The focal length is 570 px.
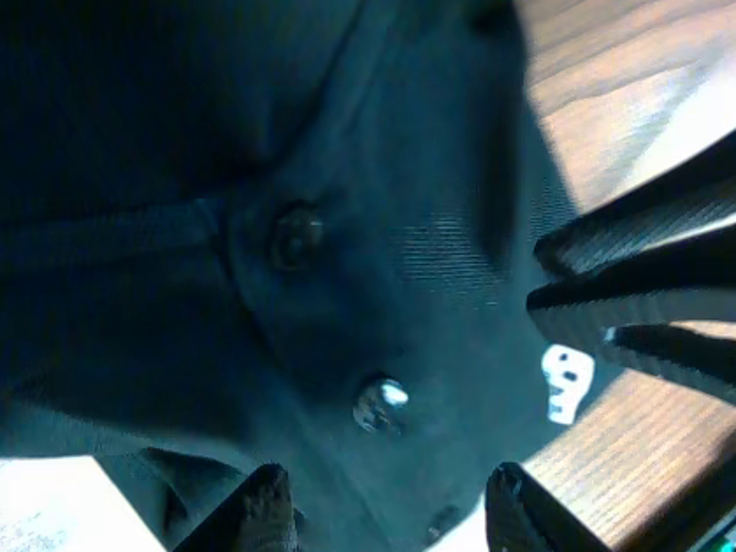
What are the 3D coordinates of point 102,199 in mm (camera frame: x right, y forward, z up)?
(-61, 134, 18)

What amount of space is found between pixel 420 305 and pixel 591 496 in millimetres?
145

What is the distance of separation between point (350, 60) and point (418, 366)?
91 mm

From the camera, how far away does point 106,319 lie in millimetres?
138

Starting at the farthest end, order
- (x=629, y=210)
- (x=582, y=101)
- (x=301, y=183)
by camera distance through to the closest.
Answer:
1. (x=582, y=101)
2. (x=301, y=183)
3. (x=629, y=210)

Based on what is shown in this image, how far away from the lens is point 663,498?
27.4cm

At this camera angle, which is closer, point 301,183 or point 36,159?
point 36,159

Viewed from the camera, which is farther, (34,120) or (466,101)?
(466,101)

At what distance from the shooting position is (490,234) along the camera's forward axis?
179 millimetres

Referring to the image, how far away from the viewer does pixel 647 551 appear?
0.883 ft

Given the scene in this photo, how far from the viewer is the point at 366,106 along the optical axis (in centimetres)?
15.6

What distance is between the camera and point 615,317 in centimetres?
9.4

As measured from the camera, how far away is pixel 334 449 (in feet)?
0.565

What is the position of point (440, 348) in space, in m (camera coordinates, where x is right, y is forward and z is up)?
(0.023, 0.179, -0.023)

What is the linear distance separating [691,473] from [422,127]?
0.236 metres

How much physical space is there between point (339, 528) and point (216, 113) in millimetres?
130

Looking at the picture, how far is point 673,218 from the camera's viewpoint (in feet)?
0.299

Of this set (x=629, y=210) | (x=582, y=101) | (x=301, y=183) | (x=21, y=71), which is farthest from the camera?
(x=582, y=101)

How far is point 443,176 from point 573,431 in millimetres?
130

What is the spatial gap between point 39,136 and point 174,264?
4.0 cm

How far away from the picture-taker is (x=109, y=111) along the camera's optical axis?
0.426 feet

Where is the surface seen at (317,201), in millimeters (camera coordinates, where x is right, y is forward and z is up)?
(-13, 155, 20)

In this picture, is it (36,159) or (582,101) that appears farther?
(582,101)
